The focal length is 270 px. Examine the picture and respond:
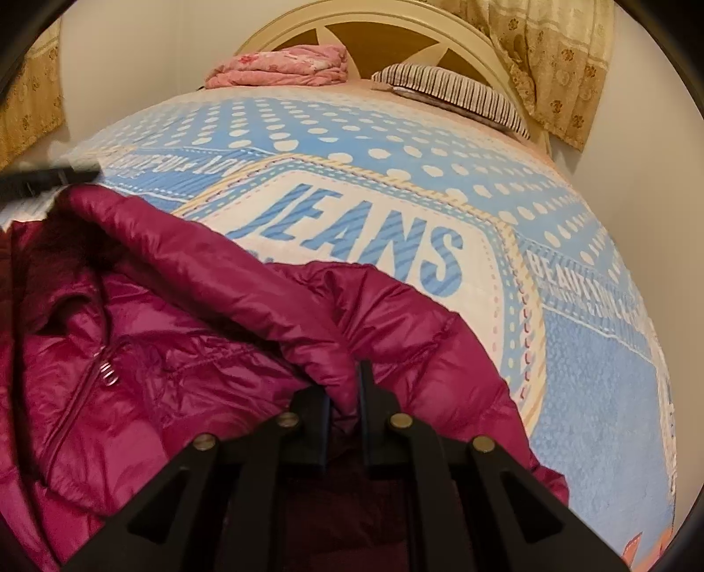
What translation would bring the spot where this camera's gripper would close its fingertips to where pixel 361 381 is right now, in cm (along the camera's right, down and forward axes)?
(0.5, -0.7, -3.4)

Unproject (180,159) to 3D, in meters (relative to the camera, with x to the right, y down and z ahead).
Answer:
(-0.220, -0.188, 0.273)

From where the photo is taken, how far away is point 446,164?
342mm

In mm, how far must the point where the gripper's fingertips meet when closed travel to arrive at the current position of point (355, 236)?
114

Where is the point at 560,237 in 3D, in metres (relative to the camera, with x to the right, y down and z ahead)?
(0.301, -0.088, 0.280)

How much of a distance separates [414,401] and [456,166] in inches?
14.59

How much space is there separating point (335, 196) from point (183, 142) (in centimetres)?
30.4

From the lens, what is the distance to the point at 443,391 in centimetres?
10.7

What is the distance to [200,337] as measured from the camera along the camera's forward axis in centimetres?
11.9

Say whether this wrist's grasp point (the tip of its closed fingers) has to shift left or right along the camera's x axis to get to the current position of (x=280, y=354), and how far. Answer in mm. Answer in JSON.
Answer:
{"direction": "left", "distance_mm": 29}

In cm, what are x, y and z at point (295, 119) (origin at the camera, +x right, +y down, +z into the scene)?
(-8.8, -32.4, 40.0)

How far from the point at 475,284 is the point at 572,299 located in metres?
0.13

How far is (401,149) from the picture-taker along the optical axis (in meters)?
0.35

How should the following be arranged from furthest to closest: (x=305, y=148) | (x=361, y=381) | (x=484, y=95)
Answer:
(x=484, y=95), (x=305, y=148), (x=361, y=381)

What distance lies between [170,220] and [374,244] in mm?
143

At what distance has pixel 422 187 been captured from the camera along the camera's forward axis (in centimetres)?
28.0

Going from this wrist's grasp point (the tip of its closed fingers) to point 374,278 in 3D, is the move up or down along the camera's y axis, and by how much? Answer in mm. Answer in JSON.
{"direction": "up", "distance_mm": 48}

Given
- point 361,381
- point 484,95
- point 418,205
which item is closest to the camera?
point 361,381

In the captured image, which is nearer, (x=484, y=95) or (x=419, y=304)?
(x=419, y=304)

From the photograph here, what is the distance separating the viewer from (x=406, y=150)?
347mm

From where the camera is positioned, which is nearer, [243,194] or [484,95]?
[243,194]

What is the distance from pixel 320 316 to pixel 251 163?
0.800ft

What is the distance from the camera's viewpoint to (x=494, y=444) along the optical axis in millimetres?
61

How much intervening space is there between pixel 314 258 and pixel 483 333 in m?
0.13

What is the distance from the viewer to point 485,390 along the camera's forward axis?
4.21 inches

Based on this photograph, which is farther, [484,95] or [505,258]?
[484,95]

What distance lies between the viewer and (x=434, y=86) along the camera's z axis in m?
0.73
